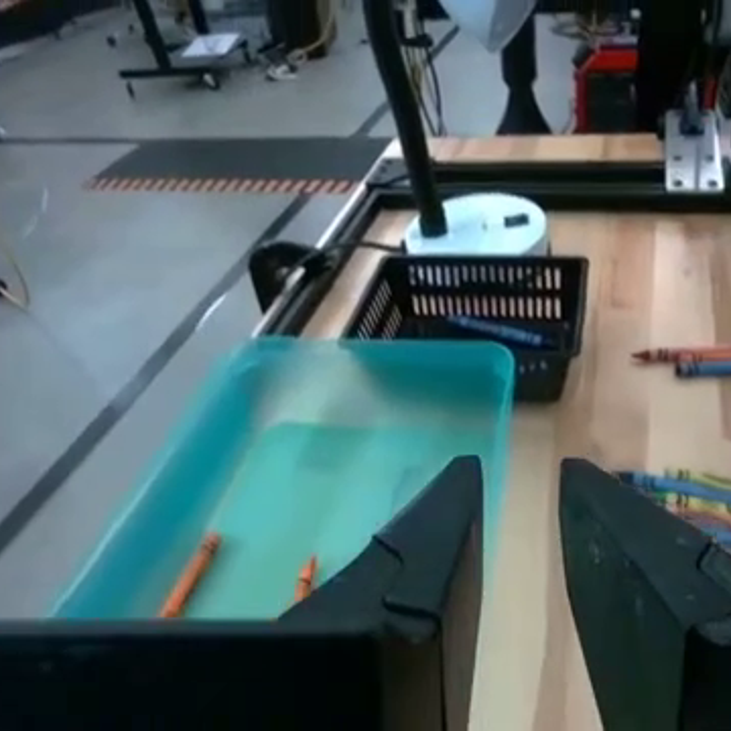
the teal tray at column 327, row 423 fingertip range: 0.351 m
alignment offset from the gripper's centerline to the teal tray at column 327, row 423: left 0.102 m, then down 0.129 m
